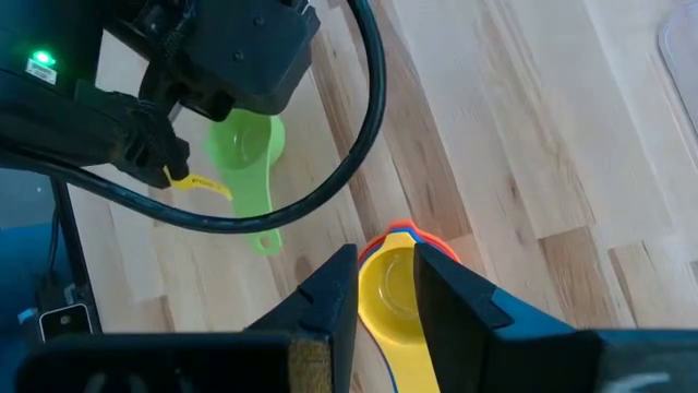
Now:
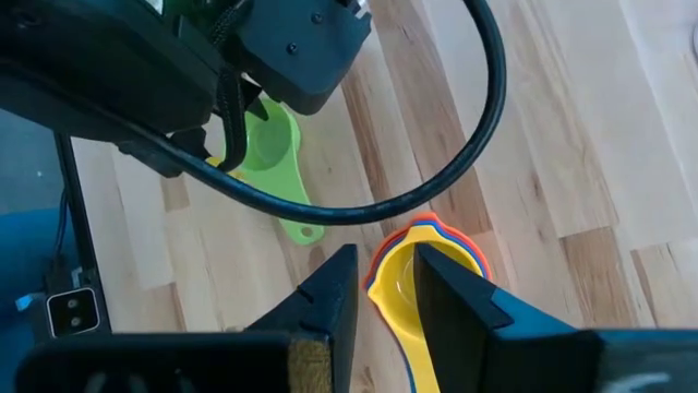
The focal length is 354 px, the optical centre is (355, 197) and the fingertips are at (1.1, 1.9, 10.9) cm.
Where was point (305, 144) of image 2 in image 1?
[287, 153]
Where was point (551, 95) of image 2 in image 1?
[524, 99]
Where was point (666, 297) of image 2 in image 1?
[644, 294]
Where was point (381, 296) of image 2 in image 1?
[362, 303]
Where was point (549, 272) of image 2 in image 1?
[529, 273]
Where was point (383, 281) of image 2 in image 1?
[364, 288]
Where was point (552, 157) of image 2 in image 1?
[527, 159]
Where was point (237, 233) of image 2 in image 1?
[224, 245]
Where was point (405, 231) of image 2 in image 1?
[382, 239]
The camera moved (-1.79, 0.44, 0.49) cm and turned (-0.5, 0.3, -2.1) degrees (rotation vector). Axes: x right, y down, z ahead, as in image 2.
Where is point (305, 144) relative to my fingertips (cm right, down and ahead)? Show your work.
In image 1: (287, 153)
Lens distortion: small, but there's too little parallax to triangulate reliably
Depth by eye ≈ 32.7 cm
Right of the camera = (x - centre x) * depth / focal length = (305 - 355) * 32.7 / 354 = -4.6 cm
Down from the camera = (y - centre y) * depth / focal length = (144 - 197) * 32.7 / 354 = -4.9 cm
From the fingertips = (right, down, depth) - fingertips = (-4.6, -4.9, 32.7) - (1.1, 1.9, 10.9) = (-5.7, -6.8, 21.8) cm
Is that point where the fingertips would close? no
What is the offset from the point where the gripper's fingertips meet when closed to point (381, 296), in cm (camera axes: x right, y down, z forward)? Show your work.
In image 1: (362, 303)
Lens distortion: small
Corrected for the turn = (362, 303) rotated by (0.5, -0.3, 2.1) degrees = (356, 300)
Shift in x = 356 - 381 = -25 px
Pixels from centre = 356 - 355 = 1 px
Depth = (focal length * move right - pixels from centre * move ahead) / shift = (354 * (-1.79) - 1 * 0.49) / (-25) = (-633.66 - 0.49) / (-25) = -634.15 / (-25) = 25.4 cm
Right of the camera = (x - centre x) * depth / focal length = (381 - 355) * 25.4 / 354 = 1.9 cm
Down from the camera = (y - centre y) * depth / focal length = (296 - 197) * 25.4 / 354 = 7.1 cm
From the fingertips = (right, down, depth) - fingertips = (1.9, 7.1, 25.4) - (1.1, 1.9, 10.9) = (0.8, 5.2, 14.5) cm
Is that point where the fingertips would close? no
